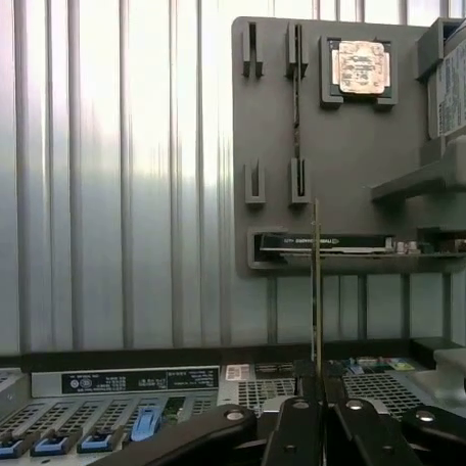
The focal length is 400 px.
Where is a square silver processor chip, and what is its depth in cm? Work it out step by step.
Position in the image: (361, 61)
Endpoints: (333, 67), (388, 67)
Size in the image = 388 - 333 = 55 px
Physical size ≈ 4.7 cm
Depth = focal length × physical size / size in the image = 400 × 4.7 / 55 = 34.2 cm
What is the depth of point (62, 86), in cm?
32.1
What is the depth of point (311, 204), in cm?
33.8
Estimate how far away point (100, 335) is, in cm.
32.5
